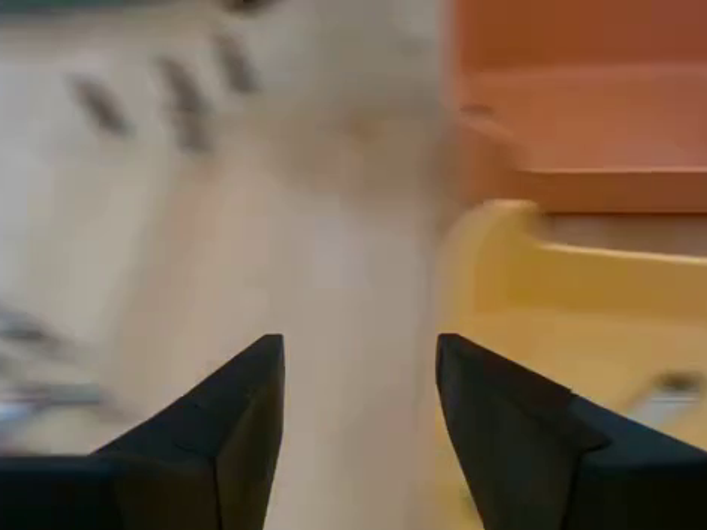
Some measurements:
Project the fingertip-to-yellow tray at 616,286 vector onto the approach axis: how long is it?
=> 11.2 cm from the fingertips.
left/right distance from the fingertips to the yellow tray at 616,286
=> 12.7 cm to the right.
